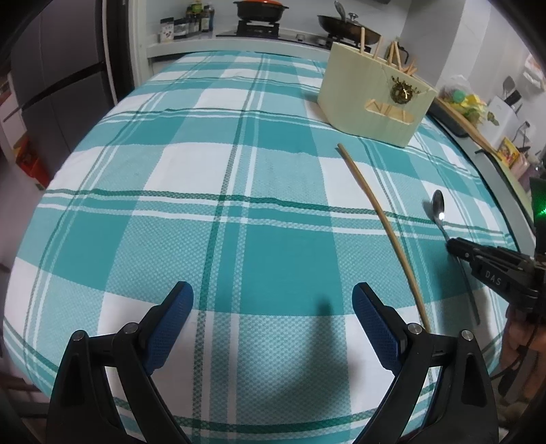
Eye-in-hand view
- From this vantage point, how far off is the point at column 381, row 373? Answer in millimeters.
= 108
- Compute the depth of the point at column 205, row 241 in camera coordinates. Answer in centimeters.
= 15.2
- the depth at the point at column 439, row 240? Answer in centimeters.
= 18.8
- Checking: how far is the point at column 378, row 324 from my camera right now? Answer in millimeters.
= 80
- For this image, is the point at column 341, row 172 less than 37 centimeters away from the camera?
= yes
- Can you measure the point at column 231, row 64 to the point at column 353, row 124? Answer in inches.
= 15.7
